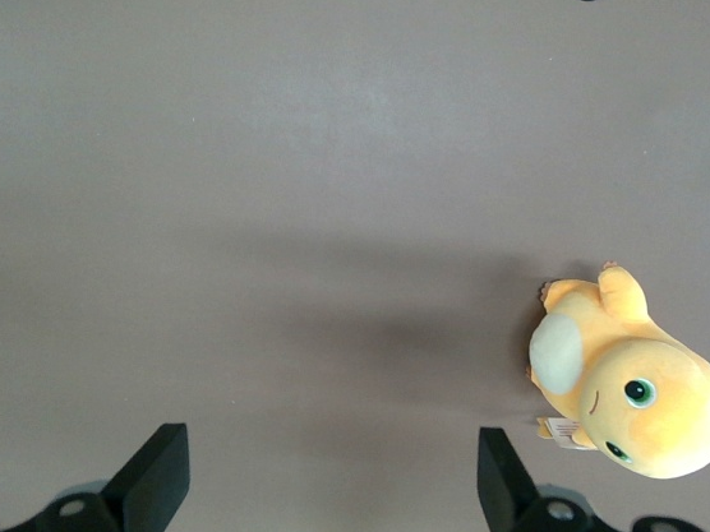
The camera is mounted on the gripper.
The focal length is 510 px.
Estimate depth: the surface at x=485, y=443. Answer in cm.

13.3 cm.

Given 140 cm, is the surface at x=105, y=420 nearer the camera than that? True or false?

True.

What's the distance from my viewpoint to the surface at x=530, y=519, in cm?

Somewhere near 10.1 cm.

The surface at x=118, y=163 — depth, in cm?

It's about 57.4 cm away.

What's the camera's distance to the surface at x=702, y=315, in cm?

The surface at x=702, y=315 sits about 58.6 cm away.

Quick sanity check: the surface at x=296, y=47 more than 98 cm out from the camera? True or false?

False.

